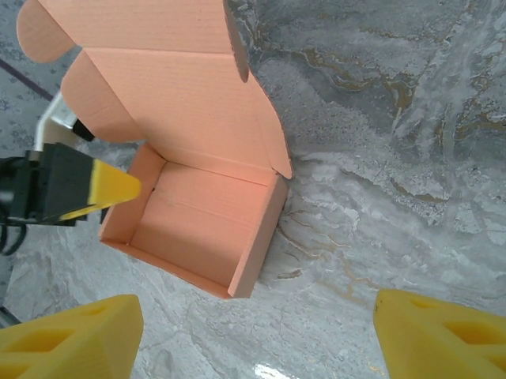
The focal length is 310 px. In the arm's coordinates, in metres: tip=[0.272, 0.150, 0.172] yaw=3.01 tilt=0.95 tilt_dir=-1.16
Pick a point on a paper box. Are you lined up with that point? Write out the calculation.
Paper box: at (160, 75)
Spot straight below the gripper: (389, 297)
Offset right in the image: about -0.090 m
Offset up in the image: about 0.141 m
Image right, in the arm's axes = (cos(yaw), sin(yaw)) = (cos(3.01), sin(3.01)) = (-0.991, 0.131)
Image up, in the arm's axes = (-sin(yaw), cos(yaw)) = (-0.131, -0.991)
Move = offset right * image right + offset up * image up = -0.090 * (-0.991, 0.131) + 0.141 * (-0.131, -0.991) = (0.071, -0.152) m
Target = tip + move = (0.272, 0.150) + (0.071, -0.152) = (0.343, -0.002) m
Length of the move = sqrt(0.071^2 + (-0.152)^2) = 0.168 m
Lined up (within 0.02 m)? 0.168 >= 0.02, so no
